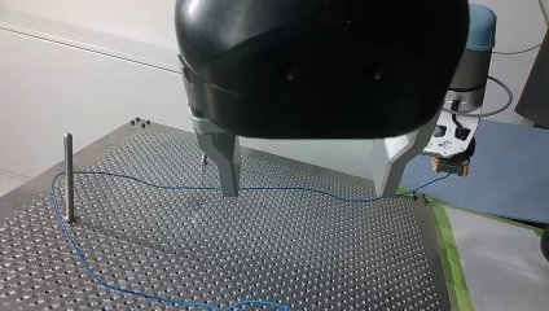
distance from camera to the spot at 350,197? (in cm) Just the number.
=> 94.1
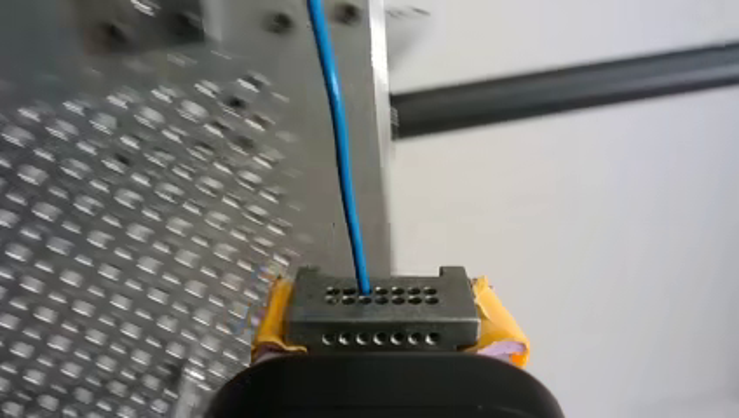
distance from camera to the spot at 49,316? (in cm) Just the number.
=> 28.7
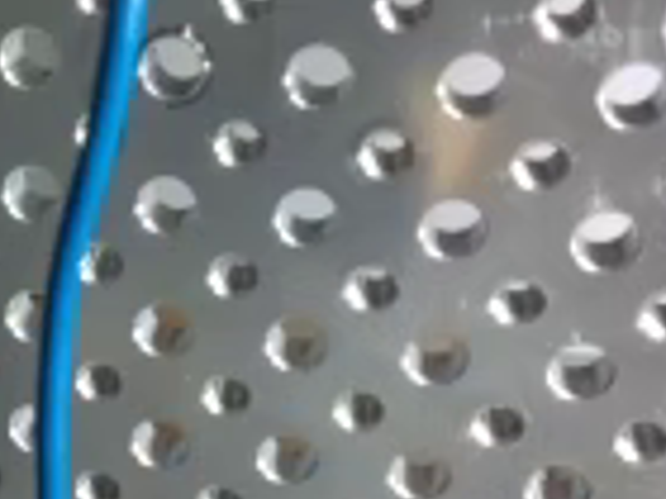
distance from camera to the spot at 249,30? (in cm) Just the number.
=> 19.6
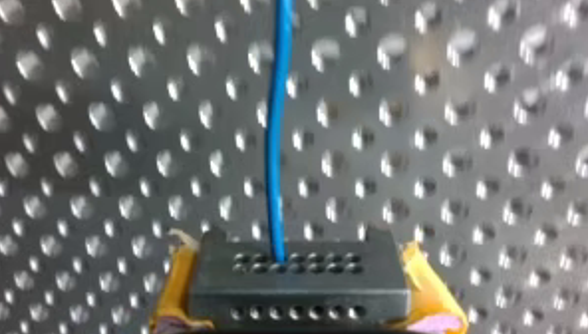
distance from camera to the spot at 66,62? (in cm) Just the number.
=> 19.8
